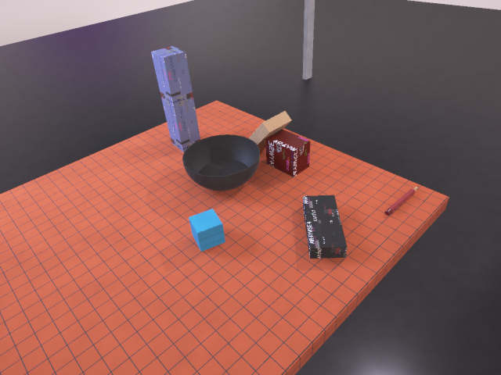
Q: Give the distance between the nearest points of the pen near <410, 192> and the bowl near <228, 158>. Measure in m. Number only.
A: 0.22
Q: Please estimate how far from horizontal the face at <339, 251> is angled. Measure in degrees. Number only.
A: 89
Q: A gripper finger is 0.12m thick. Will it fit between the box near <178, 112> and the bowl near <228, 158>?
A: No.
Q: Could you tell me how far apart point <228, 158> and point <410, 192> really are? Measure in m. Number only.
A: 0.33
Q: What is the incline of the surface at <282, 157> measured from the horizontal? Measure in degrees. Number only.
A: 90
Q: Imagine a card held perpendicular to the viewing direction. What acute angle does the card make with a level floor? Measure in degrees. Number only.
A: 52
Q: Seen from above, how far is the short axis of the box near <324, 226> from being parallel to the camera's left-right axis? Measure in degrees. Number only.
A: 4
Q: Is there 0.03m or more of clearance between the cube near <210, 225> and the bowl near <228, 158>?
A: Yes.
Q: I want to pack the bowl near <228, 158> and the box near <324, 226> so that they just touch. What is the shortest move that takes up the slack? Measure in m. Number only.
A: 0.10
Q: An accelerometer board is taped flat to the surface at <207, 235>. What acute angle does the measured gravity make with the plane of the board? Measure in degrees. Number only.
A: 0
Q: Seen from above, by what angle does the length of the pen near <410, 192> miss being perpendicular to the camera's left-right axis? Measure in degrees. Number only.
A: 51
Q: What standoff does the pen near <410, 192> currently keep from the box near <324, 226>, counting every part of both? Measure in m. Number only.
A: 0.07
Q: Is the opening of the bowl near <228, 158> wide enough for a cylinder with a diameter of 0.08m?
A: Yes.
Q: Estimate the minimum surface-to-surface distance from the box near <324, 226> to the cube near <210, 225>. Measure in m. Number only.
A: 0.12
